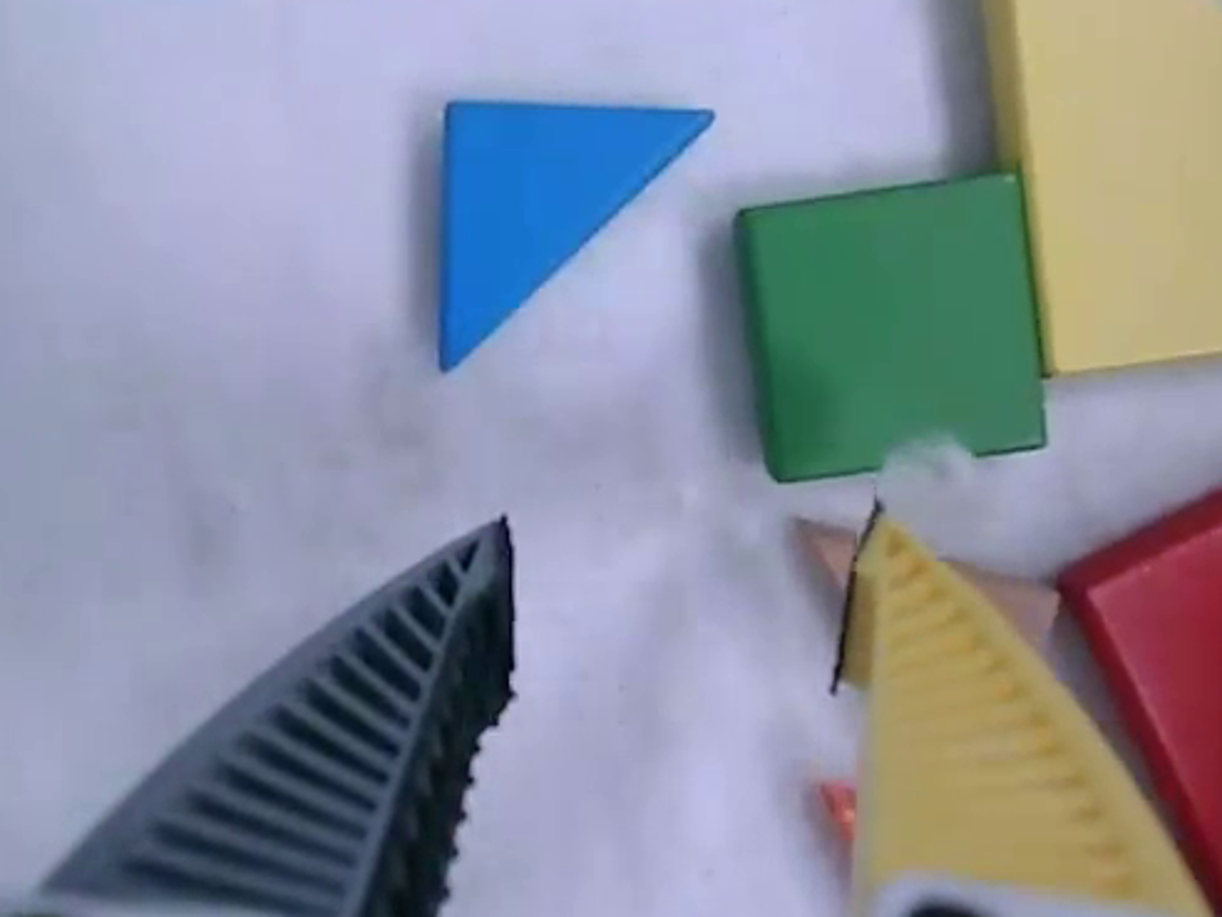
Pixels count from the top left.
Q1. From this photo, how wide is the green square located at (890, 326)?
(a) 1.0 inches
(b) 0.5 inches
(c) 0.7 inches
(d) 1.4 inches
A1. (d) 1.4 inches

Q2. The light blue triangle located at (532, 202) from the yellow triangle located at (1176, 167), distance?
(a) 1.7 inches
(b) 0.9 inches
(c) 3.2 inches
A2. (c) 3.2 inches

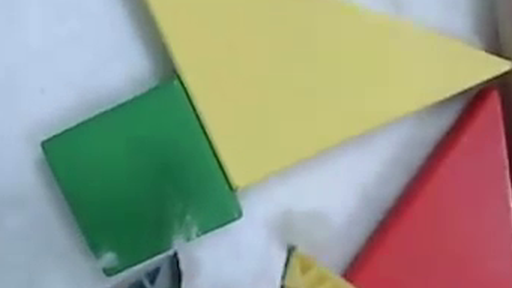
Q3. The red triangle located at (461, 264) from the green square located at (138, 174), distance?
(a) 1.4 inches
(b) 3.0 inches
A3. (b) 3.0 inches

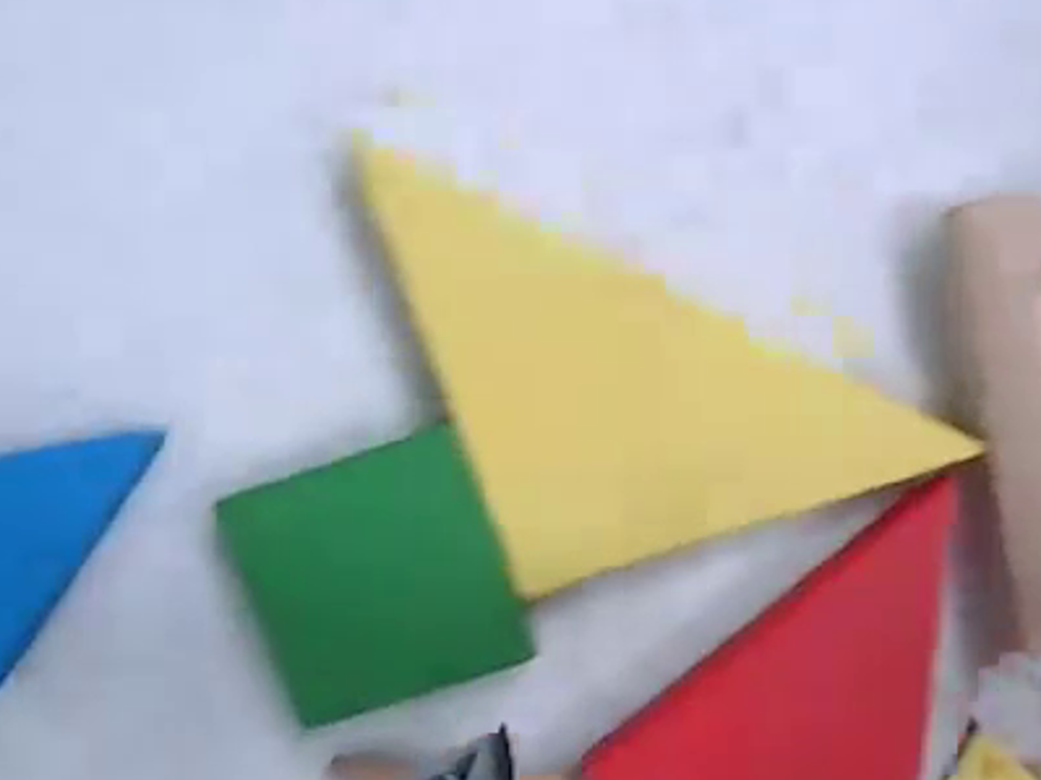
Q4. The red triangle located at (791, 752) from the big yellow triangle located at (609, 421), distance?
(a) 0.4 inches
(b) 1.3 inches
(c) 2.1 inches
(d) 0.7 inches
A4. (c) 2.1 inches

